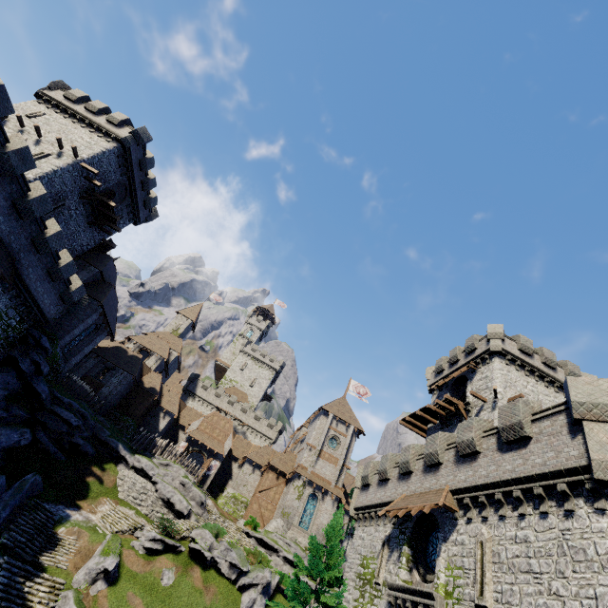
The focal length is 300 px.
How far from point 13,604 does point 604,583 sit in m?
26.2

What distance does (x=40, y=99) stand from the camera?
99.6 feet

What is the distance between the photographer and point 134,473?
101 feet

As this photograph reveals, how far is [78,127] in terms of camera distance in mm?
29531

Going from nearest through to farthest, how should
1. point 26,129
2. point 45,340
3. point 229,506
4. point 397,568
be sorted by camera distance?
point 397,568
point 45,340
point 26,129
point 229,506

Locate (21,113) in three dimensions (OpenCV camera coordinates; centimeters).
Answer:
(-2628, -1771, 2827)

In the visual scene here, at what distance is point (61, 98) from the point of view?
101 ft

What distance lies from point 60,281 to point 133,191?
14.9 metres

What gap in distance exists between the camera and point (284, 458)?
4150 cm

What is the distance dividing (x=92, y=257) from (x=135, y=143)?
1291cm

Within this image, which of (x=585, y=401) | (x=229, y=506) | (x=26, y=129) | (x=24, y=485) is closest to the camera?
(x=585, y=401)

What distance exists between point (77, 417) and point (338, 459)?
97.8 feet

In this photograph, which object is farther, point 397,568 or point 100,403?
point 100,403

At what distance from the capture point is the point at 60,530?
21.5 m

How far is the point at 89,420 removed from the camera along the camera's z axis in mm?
29375

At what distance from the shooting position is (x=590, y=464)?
34.7ft

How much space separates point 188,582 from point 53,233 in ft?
88.6

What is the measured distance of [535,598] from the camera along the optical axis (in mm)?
10391

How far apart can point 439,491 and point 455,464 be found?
5.66 feet

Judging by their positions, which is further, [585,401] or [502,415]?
[502,415]

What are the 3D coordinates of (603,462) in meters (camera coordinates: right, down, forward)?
(10.14, 5.35, 10.28)

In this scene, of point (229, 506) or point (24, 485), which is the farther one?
point (229, 506)

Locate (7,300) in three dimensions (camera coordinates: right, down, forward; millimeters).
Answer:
(-20798, -233, 21297)
